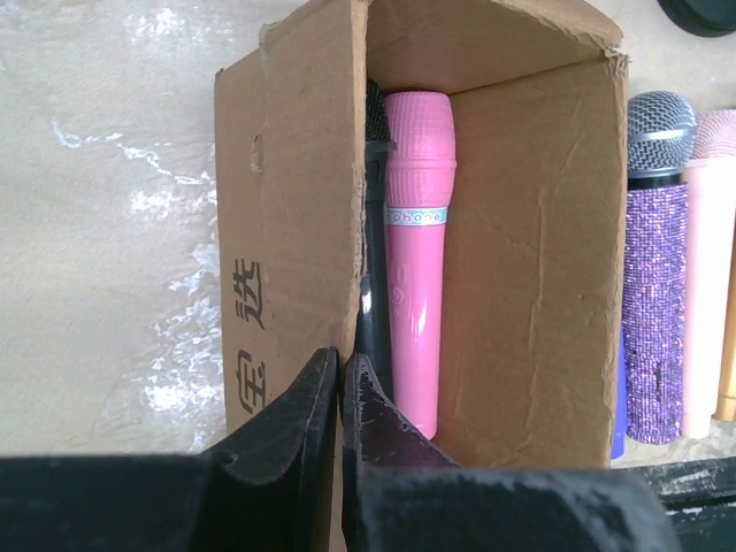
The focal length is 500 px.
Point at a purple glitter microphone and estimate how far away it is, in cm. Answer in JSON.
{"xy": [661, 114], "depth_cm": 29.7}
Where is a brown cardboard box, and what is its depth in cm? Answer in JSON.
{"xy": [519, 56], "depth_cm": 21.7}
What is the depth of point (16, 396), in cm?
28.0
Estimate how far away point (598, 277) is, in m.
0.223
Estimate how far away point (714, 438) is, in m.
0.405
